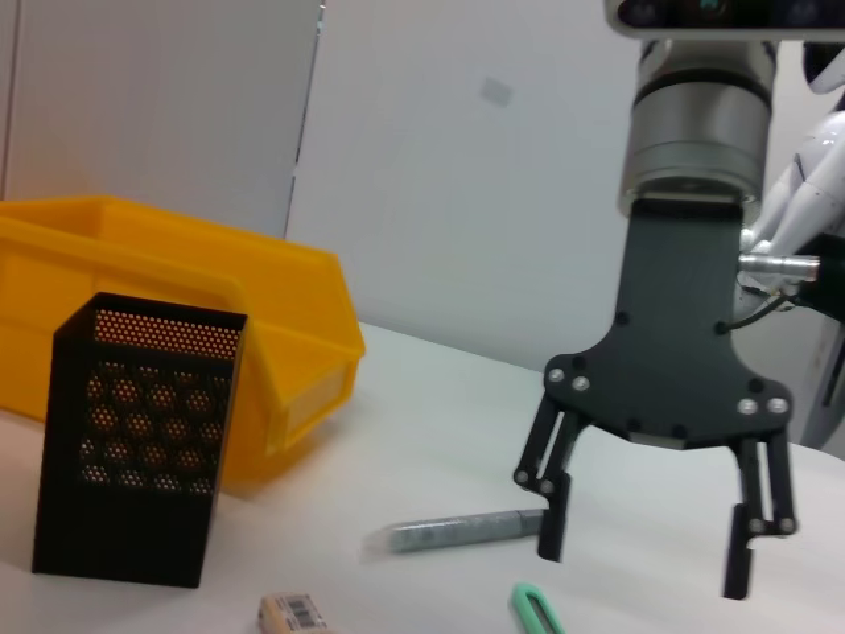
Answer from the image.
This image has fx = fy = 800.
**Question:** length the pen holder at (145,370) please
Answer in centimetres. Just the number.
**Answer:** 12.8

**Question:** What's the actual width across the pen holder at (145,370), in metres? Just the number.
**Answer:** 0.070

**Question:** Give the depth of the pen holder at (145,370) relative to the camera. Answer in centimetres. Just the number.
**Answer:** 32.9

